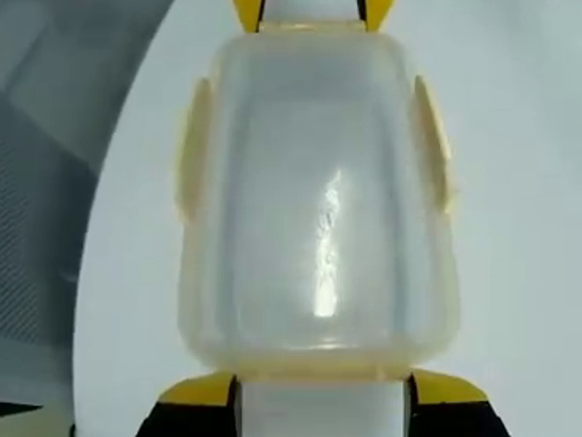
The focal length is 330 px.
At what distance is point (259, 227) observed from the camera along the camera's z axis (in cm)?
18.4

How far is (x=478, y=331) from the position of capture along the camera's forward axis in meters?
0.17

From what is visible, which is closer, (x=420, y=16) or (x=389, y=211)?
(x=389, y=211)

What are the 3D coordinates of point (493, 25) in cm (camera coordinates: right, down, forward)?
(22.2, -21.9, 27.2)

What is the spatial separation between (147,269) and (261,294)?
0.287ft

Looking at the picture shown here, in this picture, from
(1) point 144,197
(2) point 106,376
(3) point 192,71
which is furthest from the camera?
(3) point 192,71

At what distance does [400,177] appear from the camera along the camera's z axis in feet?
0.63

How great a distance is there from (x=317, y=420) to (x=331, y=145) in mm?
166

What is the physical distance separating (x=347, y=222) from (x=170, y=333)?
0.13 m

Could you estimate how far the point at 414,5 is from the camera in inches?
11.09

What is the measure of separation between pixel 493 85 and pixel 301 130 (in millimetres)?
188

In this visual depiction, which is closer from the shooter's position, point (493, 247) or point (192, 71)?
point (493, 247)

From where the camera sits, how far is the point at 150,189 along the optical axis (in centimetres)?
22.2

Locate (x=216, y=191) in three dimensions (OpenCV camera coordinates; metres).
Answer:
(-0.045, -0.016, 0.193)

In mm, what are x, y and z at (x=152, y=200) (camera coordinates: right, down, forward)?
(-98, -12, 219)

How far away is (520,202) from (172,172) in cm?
25.5

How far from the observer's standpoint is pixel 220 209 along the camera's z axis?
0.19 metres

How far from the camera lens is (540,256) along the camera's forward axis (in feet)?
0.61

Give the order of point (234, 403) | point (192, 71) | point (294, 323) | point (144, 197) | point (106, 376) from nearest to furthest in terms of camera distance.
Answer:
1. point (234, 403)
2. point (294, 323)
3. point (106, 376)
4. point (144, 197)
5. point (192, 71)

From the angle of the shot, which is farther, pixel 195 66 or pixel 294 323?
pixel 195 66

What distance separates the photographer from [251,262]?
6.89 inches

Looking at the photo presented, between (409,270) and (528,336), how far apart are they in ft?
0.34

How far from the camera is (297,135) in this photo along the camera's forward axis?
0.21m
